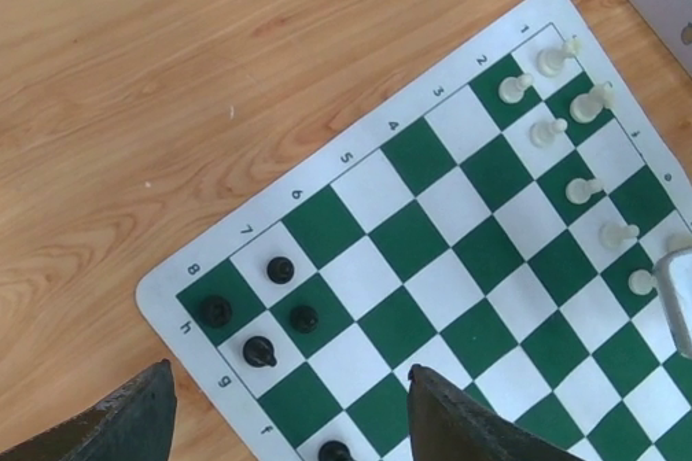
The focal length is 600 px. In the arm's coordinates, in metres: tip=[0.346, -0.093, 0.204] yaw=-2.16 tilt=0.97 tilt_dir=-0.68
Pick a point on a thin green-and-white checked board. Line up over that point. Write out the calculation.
Thin green-and-white checked board: pixel (462, 277)
Where the gripper would land: (242, 361)
Gap right in the picture ≈ 0.133 m
Gap up in the picture ≈ 0.053 m
Picture right, in the arm's axes = (cos(yaw), sin(yaw)) = (cos(-2.16), sin(-2.16)) = (-0.556, -0.831)
Picture up, in the arm's axes = (-sin(yaw), cos(yaw)) = (0.831, -0.556)
Move = gap right × picture right + gap up × picture up = 0.133 × (-0.556, -0.831) + 0.053 × (0.831, -0.556) = (-0.030, -0.140) m
Target = tip + move = (0.346, -0.093) + (-0.030, -0.140) = (0.316, -0.233) m
Length of the move = √((-0.030)² + (-0.140)²) = 0.143 m
Lined up before the move (within 0.02 m)? 0.143 ≥ 0.02, so no
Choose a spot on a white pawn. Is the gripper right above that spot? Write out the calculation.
White pawn: pixel (514, 85)
Where the gripper would land: (242, 361)
Gap right in the picture ≈ 0.164 m
Gap up in the picture ≈ 0.174 m
Picture right, in the arm's axes = (cos(yaw), sin(yaw)) = (cos(-2.16), sin(-2.16)) = (-0.556, -0.831)
Picture up, in the arm's axes = (-sin(yaw), cos(yaw)) = (0.831, -0.556)
Move = gap right × picture right + gap up × picture up = 0.164 × (-0.556, -0.831) + 0.174 × (0.831, -0.556) = (0.053, -0.233) m
Target = tip + move = (0.346, -0.093) + (0.053, -0.233) = (0.399, -0.326) m
Length of the move = √(0.053² + (-0.233)²) = 0.239 m
Lined up (within 0.02 m)? 0.239 ≥ 0.02, so no
